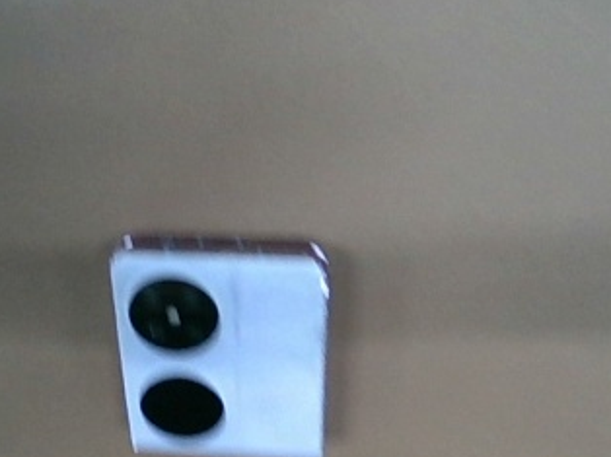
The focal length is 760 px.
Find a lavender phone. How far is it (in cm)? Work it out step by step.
Pixel: (220, 352)
Edges: (120, 344), (328, 352)
Apparent span = sqrt((328 - 120)^2 + (352 - 344)^2) = 208 px
Physical span: about 7.4 cm
Distance from the camera = focal length * physical span / apparent span = 760 * 7.4 / 208 = 27.0 cm
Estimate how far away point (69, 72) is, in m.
0.24
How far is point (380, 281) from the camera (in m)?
0.26
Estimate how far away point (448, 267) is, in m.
0.26
